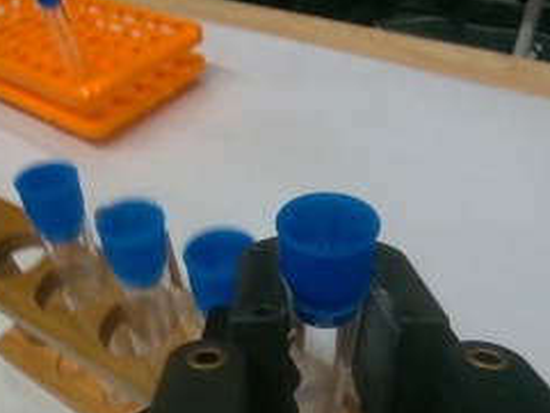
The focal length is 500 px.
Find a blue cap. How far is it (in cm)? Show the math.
Position in the image: (327, 224)
Edges: (328, 192), (328, 325)
Apparent size = 325 - 192 = 133 px
True size ≈ 2.3 cm
Depth = focal length · true size / apparent size = 500 · 2.3 / 133 = 8.6 cm
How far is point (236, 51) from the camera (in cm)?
45.2
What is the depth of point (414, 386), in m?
0.078
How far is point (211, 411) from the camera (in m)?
0.060
